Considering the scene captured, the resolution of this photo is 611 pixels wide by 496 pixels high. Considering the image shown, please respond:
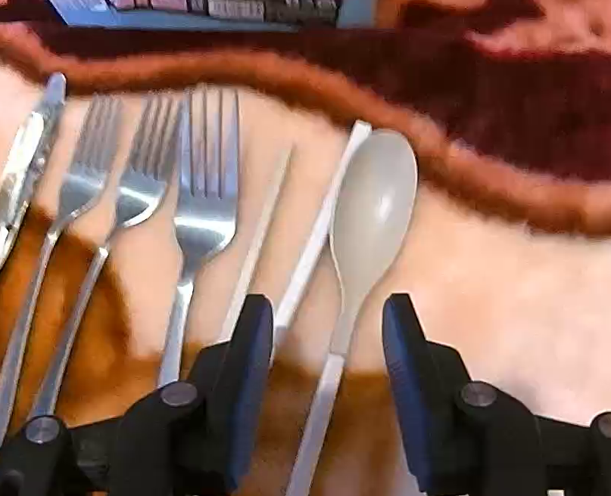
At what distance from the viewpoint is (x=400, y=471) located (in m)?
0.142

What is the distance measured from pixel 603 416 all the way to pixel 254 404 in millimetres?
70

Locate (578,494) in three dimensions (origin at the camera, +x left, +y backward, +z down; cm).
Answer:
(-4.9, -6.7, 4.8)

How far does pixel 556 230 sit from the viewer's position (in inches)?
6.13

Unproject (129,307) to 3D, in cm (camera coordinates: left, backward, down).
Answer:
(6.8, -17.2, 2.4)

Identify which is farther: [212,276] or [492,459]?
[212,276]

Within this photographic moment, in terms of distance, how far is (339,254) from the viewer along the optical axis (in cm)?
16.4

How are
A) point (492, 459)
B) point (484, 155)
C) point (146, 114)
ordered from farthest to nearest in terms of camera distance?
point (146, 114) → point (484, 155) → point (492, 459)

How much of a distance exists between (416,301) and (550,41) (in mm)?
155

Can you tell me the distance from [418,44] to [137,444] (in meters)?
0.184

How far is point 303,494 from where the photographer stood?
5.52 inches

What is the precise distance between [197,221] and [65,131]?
8.9 cm

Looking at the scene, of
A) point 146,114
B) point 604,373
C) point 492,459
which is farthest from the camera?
point 146,114

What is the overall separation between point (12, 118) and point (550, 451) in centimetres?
26.4

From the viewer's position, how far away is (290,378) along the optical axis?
0.156 metres

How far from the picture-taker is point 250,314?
111mm

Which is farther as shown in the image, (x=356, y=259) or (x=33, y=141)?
(x=33, y=141)

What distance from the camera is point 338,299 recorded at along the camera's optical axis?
162 millimetres

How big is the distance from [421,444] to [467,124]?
13.4 cm

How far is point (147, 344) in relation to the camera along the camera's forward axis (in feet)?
0.546

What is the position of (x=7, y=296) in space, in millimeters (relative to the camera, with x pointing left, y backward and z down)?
(136, -180, 26)

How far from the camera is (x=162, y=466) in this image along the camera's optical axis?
0.066 metres
